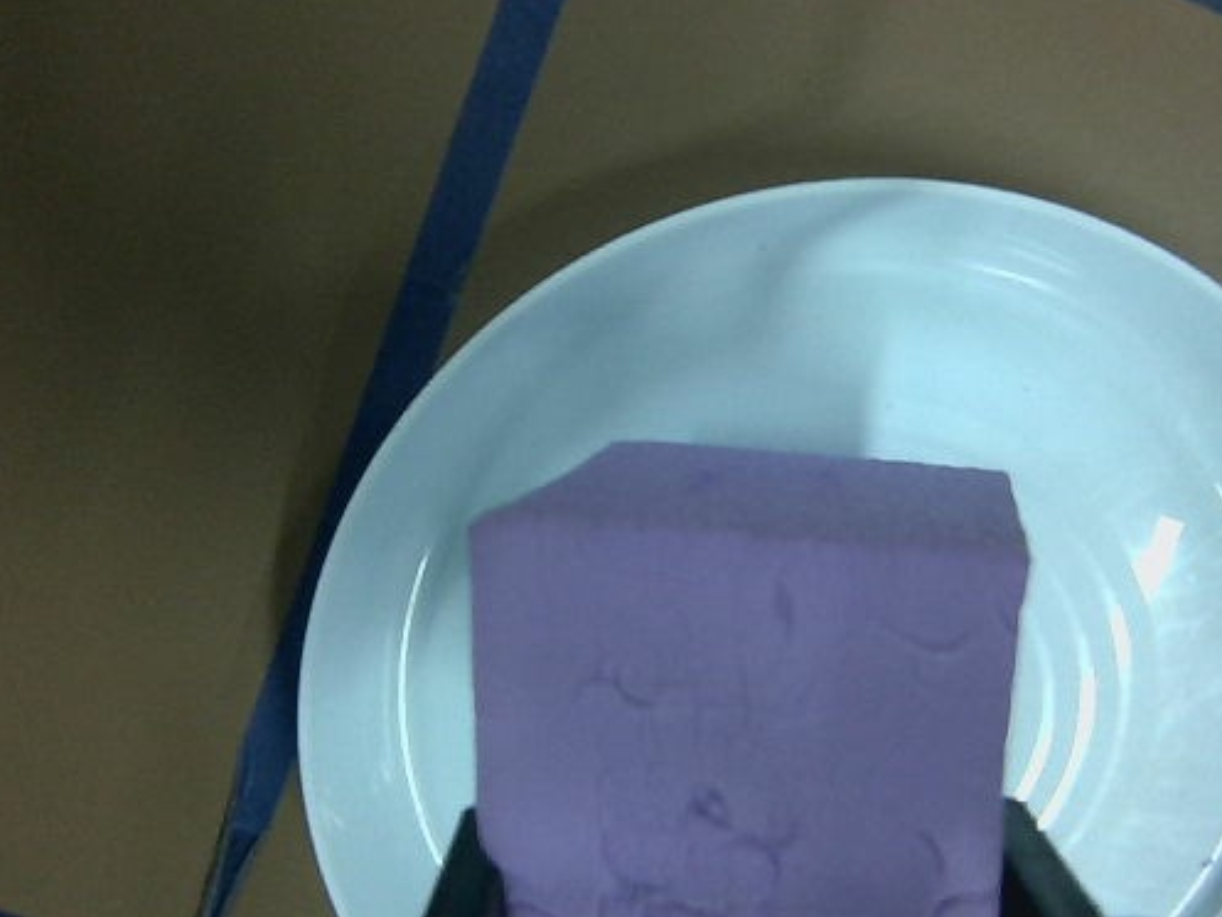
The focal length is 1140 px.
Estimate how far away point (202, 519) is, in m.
0.218
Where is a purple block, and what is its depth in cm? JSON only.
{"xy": [748, 719], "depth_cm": 12.8}
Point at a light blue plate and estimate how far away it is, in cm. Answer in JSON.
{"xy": [1166, 475], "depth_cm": 21.4}
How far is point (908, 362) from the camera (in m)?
0.211
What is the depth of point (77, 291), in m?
0.215
